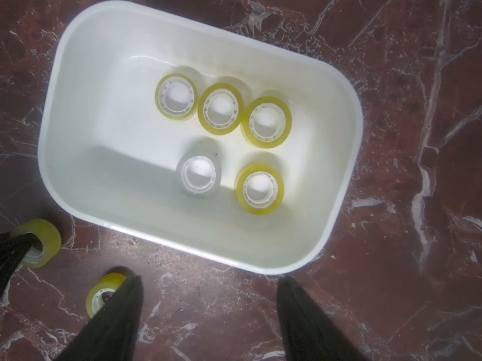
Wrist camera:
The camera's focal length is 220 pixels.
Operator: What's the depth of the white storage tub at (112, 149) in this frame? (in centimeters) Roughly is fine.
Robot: The white storage tub at (112, 149) sits about 24 cm away.
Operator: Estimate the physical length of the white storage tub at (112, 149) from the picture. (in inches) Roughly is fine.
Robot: It measures roughly 10 in.
